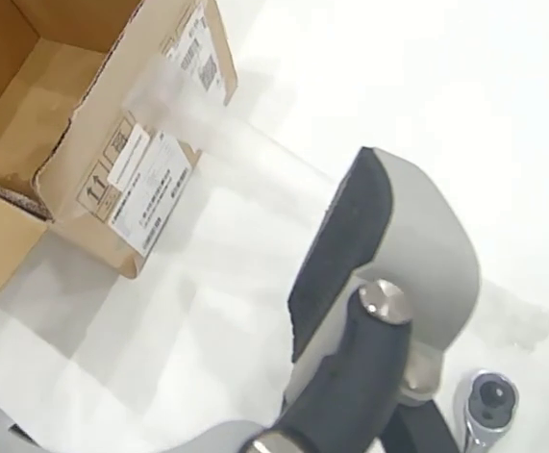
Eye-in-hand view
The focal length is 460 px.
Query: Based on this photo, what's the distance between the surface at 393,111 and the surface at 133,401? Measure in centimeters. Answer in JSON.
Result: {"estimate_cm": 34.7}
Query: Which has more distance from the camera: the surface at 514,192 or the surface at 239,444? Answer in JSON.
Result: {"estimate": "surface at 514,192"}
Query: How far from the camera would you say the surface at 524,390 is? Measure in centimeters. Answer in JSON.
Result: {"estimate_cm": 38.7}
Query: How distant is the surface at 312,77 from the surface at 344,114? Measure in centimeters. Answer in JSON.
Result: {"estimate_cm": 5.3}
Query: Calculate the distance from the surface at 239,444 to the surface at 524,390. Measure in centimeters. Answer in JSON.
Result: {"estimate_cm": 36.7}
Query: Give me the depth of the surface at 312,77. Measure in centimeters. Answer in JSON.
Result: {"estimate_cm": 48.3}
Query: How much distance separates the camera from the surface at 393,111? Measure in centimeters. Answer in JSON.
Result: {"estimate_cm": 46.2}
